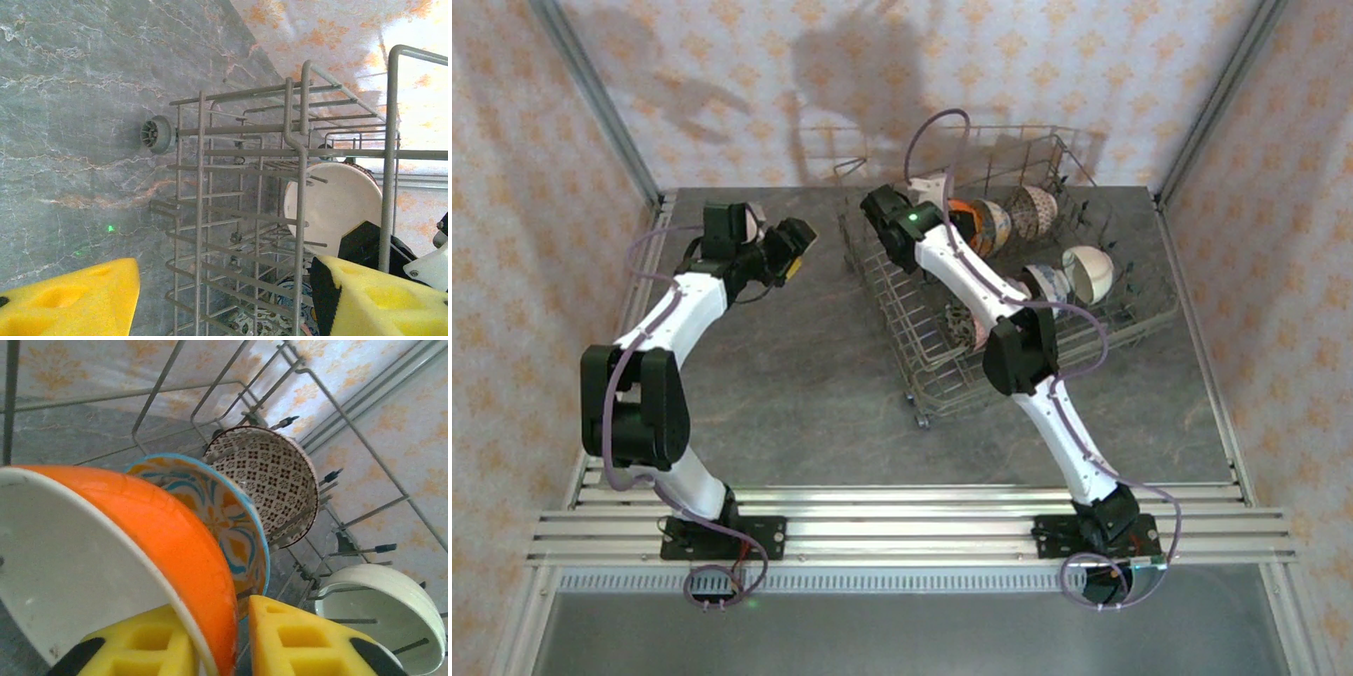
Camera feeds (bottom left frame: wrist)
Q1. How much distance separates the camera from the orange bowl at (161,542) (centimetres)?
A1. The z-distance from the camera to the orange bowl at (161,542) is 6.5 centimetres.

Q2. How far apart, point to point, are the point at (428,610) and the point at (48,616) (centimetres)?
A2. The 3D distance between the point at (428,610) and the point at (48,616) comes to 27.3 centimetres.

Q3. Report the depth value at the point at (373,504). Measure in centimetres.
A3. The distance between the lens and the point at (373,504) is 53.6 centimetres.

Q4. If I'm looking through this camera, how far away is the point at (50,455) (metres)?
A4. The depth of the point at (50,455) is 0.252 metres.

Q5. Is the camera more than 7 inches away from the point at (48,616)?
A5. No

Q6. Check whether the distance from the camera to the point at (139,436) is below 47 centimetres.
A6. Yes

